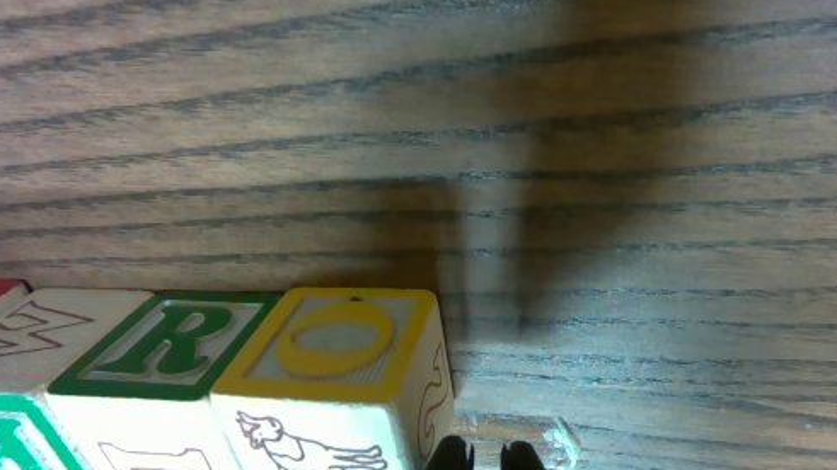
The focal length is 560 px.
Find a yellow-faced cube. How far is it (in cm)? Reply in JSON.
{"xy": [331, 397], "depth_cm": 8.3}
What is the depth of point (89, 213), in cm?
10.6
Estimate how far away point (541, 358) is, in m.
0.110
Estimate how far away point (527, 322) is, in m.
0.106
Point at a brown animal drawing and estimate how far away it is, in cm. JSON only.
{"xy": [312, 464], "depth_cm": 8.9}
